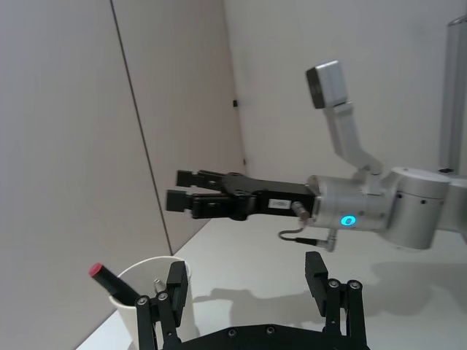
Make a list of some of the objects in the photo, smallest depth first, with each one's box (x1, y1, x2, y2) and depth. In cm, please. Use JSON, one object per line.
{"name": "black marker with red end", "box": [88, 263, 140, 306], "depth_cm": 30.2}
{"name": "white cup", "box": [109, 256, 198, 350], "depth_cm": 34.7}

